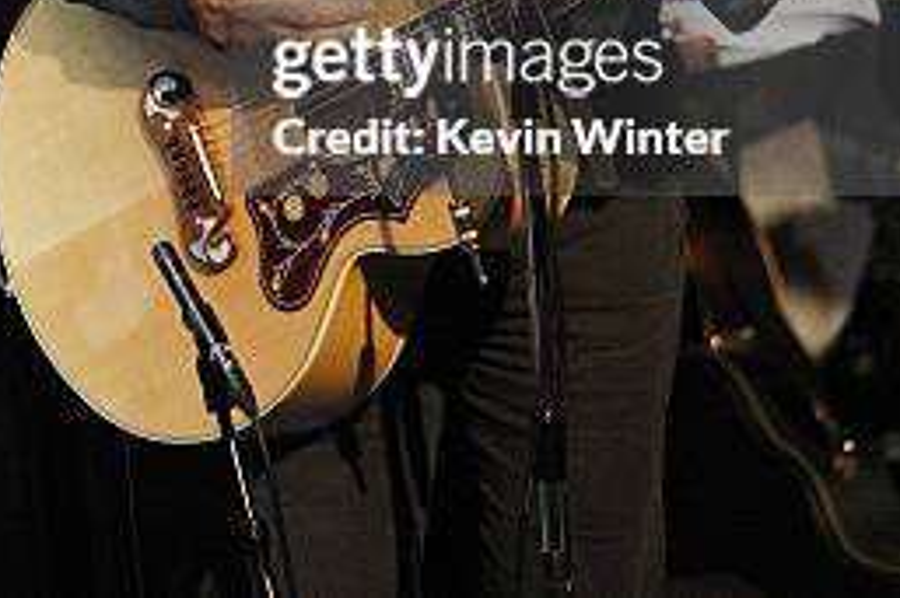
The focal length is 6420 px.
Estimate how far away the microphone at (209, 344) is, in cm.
716.6
